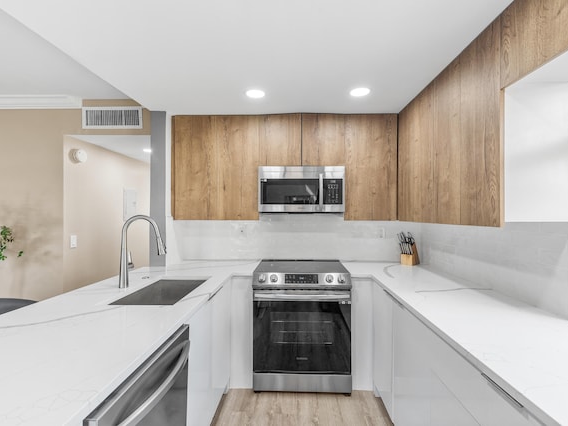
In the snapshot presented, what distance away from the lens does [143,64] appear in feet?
6.09

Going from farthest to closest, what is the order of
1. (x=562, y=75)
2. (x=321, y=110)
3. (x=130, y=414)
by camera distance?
(x=321, y=110) → (x=562, y=75) → (x=130, y=414)

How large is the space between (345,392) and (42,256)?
2.99 metres

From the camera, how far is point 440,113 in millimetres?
1950

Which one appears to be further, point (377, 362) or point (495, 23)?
point (377, 362)

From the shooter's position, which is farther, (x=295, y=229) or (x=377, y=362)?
(x=295, y=229)

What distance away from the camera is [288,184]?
8.87 feet

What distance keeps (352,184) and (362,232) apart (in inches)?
20.5

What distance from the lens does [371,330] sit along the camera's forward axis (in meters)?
2.38

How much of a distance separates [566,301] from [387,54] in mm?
1459

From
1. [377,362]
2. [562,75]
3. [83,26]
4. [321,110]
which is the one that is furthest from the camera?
[321,110]

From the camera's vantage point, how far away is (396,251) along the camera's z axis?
9.78ft

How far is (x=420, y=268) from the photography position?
262 centimetres

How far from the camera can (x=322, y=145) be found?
9.08ft

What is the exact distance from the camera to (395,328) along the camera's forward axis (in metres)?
1.93

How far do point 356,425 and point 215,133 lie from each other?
2457mm

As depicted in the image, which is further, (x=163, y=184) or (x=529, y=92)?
(x=163, y=184)

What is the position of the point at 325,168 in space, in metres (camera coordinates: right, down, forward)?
(0.35, -0.38, 2.70)

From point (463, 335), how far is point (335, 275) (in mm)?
1220

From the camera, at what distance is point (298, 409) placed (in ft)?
7.25

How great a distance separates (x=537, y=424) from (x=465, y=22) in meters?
1.53

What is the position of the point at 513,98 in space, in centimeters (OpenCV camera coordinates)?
(98, -49, 135)

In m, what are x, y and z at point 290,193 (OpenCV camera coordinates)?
(0.06, -0.17, 2.70)
